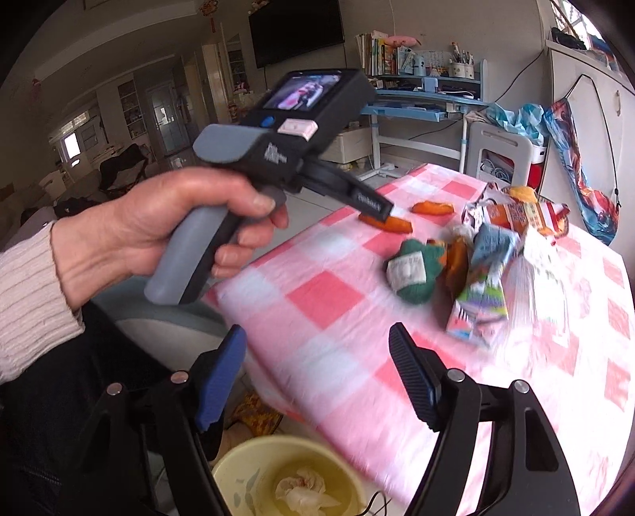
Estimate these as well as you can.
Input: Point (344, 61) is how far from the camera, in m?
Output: 1.313
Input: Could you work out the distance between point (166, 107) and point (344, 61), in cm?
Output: 413.9
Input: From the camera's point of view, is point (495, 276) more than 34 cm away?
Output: no
